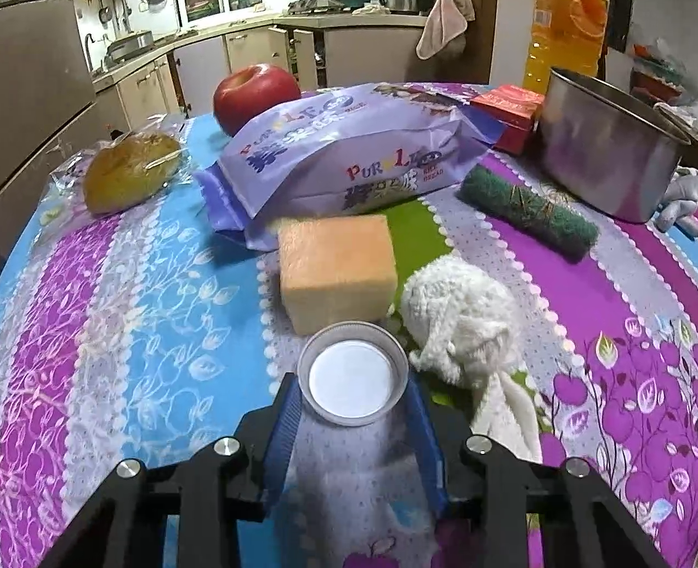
Looking at this photo, is the spot at pixel column 557, row 460 or the spot at pixel column 523, row 130 farther from where the picture was taken?
Answer:
the spot at pixel column 523, row 130
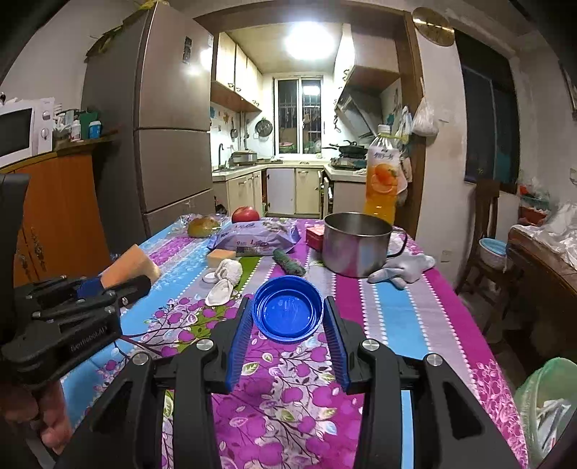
Looking at this photo, is the spot at pixel column 325, row 235 or the spot at pixel column 465, row 176 farther from where the picture was taken?
Answer:
the spot at pixel column 465, row 176
